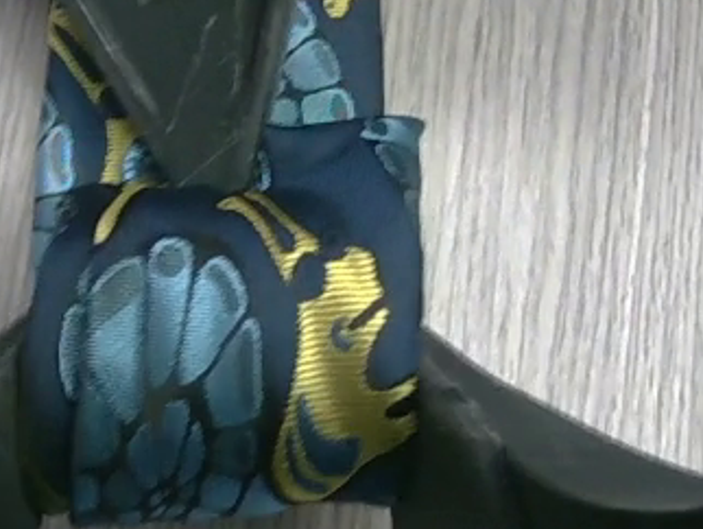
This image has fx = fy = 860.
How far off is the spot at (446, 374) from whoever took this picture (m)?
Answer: 0.115 m
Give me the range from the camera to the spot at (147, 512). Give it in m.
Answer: 0.111 m
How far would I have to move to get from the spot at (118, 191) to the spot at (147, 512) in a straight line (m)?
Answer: 0.045 m
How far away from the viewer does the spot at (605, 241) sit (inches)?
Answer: 6.8 in
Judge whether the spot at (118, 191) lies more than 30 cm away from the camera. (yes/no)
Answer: No
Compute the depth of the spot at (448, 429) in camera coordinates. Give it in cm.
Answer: 10.4 cm
